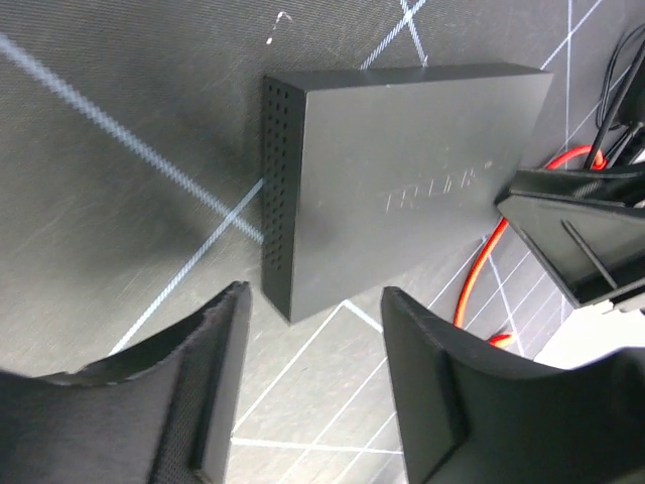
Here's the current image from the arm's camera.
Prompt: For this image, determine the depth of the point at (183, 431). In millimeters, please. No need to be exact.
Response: ~79 mm

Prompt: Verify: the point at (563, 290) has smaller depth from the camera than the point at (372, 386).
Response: yes

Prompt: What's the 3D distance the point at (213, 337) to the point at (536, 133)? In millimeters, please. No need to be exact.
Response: ~278 mm

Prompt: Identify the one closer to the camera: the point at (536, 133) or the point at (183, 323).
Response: the point at (183, 323)

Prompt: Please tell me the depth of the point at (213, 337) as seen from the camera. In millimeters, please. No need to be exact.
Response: ~100 mm

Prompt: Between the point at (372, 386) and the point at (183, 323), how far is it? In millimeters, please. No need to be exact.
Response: ~256 mm

